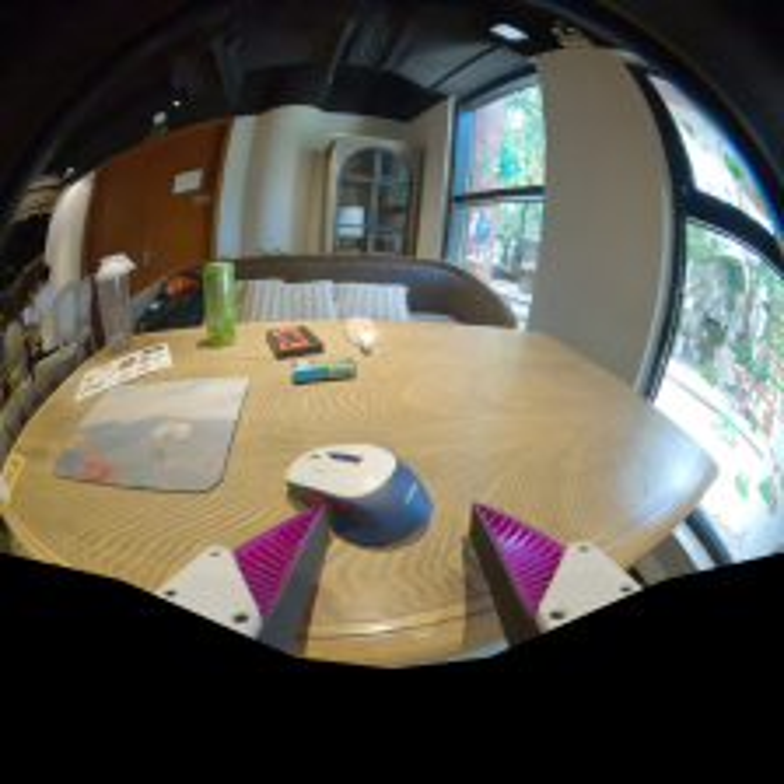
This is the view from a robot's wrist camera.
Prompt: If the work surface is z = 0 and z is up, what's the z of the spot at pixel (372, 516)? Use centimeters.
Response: roughly 3.1 centimetres

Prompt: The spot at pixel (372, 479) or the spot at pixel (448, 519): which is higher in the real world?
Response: the spot at pixel (372, 479)

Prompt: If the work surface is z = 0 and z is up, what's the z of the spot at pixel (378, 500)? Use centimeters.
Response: roughly 3.8 centimetres

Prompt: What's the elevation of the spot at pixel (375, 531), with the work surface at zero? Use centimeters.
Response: roughly 1.9 centimetres

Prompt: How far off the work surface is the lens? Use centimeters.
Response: roughly 17.8 centimetres

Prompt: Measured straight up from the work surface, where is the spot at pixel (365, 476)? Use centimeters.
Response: roughly 4.4 centimetres

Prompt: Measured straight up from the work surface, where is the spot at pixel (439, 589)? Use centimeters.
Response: roughly 0.0 centimetres

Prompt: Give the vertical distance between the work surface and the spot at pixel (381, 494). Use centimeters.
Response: roughly 4.0 centimetres

